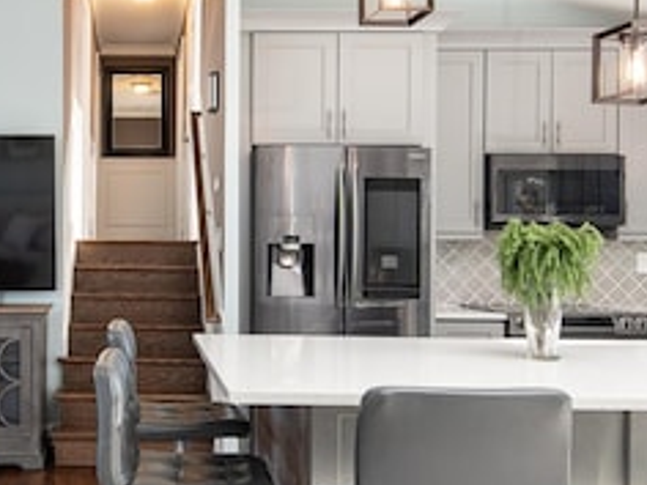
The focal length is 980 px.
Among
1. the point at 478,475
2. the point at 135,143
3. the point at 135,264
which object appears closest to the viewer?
the point at 478,475

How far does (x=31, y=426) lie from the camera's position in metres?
5.15

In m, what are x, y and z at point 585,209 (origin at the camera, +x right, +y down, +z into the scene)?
(1.41, -0.18, 5.83)

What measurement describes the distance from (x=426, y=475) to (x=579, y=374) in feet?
2.71

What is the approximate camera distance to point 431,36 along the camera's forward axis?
5.59 meters

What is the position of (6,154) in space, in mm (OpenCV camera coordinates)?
(-1839, -512, 5488)

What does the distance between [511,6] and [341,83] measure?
1.40m

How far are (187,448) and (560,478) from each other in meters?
1.53

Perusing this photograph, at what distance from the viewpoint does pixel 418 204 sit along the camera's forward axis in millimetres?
5351

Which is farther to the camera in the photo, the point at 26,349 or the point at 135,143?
the point at 135,143

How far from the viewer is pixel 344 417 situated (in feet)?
8.71

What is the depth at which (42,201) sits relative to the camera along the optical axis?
218 inches

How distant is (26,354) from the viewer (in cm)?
515

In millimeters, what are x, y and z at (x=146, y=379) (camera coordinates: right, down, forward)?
(-1033, 799, 5620)

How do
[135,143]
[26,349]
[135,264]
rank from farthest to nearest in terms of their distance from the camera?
[135,143] → [135,264] → [26,349]

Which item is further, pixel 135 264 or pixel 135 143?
pixel 135 143

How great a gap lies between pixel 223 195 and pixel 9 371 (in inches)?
59.2

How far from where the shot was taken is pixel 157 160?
9.20 metres

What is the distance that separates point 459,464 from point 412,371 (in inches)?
24.7

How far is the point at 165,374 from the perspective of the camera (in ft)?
18.4

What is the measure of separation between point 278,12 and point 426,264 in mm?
1569

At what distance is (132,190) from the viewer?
9174 mm
